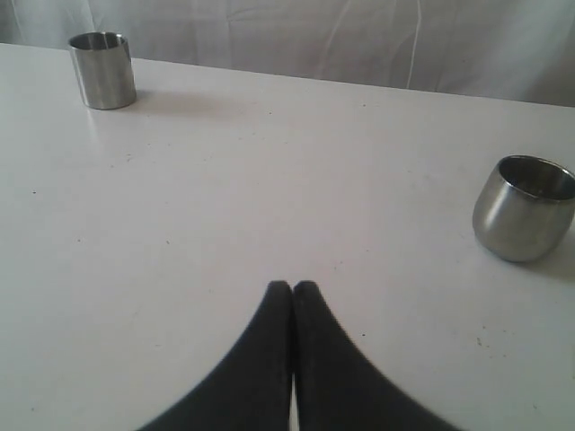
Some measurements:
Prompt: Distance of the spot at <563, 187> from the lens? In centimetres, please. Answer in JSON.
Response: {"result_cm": 38.3}

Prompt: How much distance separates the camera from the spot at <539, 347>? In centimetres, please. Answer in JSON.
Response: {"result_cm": 32.3}

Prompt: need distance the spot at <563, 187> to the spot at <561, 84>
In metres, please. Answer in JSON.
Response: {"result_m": 0.446}

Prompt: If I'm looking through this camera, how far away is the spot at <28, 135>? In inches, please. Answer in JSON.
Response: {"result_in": 20.9}

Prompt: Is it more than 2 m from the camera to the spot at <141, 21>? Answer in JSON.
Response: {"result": false}

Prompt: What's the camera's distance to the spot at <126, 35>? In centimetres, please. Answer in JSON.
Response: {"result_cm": 83.9}

